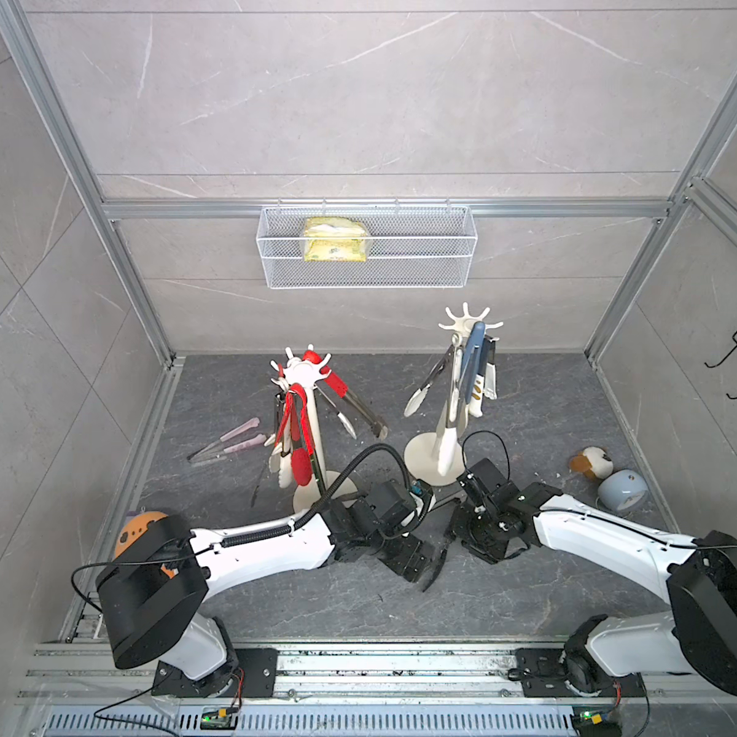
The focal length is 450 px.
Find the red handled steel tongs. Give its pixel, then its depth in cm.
(375, 425), 85.3 cm
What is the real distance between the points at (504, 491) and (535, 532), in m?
0.093
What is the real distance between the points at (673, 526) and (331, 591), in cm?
75.1
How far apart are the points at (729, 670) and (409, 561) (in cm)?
39.2
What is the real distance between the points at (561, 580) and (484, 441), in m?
0.328
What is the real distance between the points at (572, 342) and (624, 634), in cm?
85.4
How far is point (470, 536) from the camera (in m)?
0.777
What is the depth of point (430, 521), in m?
0.928
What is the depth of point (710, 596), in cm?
42.8
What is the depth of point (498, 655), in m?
0.778
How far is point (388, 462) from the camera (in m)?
1.015
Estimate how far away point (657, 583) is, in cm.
47.0
